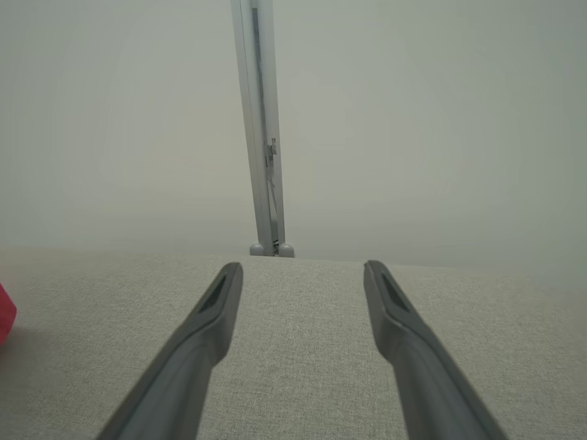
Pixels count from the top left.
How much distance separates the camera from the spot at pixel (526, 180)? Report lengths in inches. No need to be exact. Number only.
23
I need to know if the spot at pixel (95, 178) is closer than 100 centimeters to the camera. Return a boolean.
True
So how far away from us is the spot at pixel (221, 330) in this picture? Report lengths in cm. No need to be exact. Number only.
8
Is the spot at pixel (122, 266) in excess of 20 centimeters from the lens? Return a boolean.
True
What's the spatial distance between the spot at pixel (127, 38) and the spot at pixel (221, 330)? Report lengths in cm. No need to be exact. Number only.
78
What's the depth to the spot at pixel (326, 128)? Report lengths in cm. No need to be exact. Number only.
65
